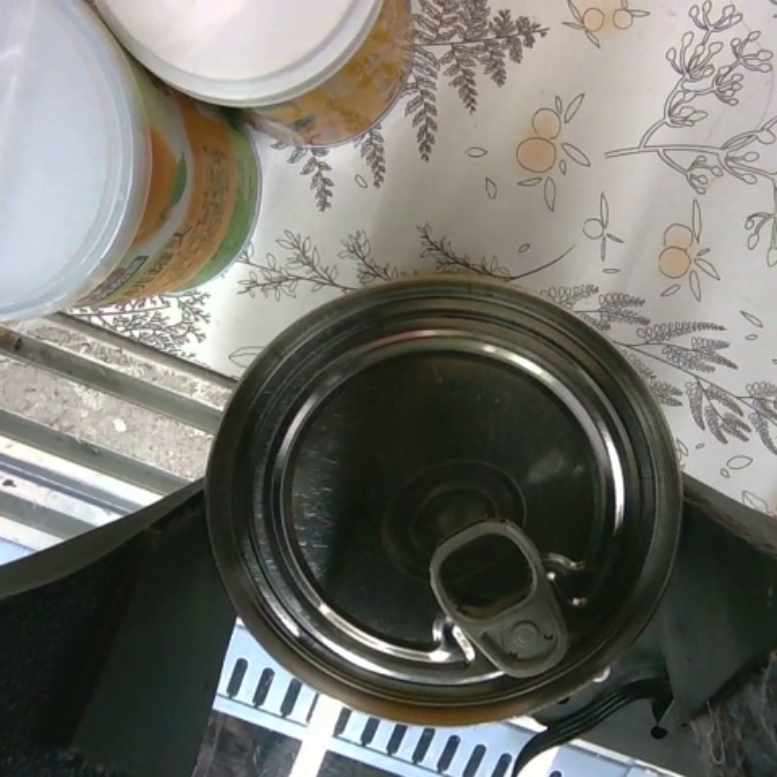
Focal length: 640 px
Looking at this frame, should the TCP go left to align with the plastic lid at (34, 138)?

Yes

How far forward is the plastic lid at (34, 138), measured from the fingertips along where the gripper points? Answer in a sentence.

Counting only the direction the gripper points, the plastic lid at (34, 138) is ahead of the jaw tips by 3.8 cm.

